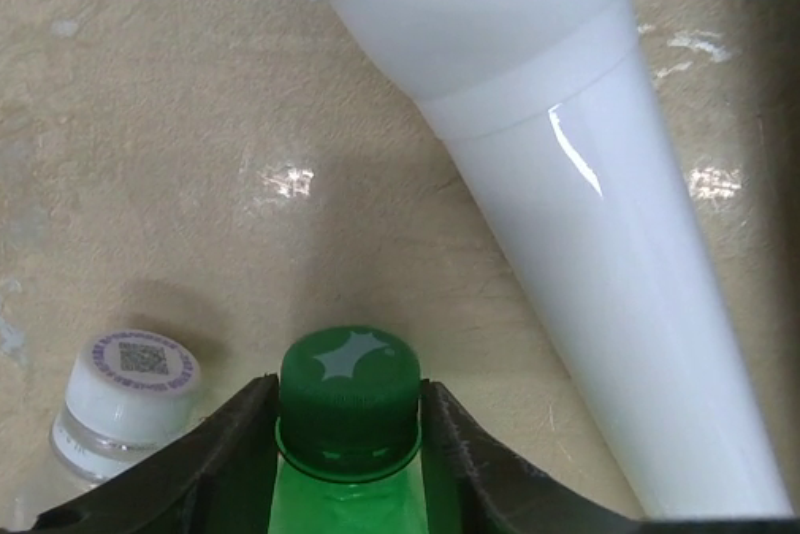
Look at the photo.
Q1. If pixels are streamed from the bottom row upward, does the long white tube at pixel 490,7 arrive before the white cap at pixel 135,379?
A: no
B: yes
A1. A: no

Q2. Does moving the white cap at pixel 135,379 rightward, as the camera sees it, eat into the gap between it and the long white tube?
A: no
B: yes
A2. B: yes

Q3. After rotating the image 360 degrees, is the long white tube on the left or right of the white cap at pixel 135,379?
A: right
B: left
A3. A: right

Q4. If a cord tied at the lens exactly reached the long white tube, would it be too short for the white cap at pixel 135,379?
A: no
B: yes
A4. B: yes

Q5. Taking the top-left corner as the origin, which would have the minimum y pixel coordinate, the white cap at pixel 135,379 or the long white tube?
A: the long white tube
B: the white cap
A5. A: the long white tube

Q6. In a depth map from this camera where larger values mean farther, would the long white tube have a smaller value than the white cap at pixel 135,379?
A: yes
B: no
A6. A: yes

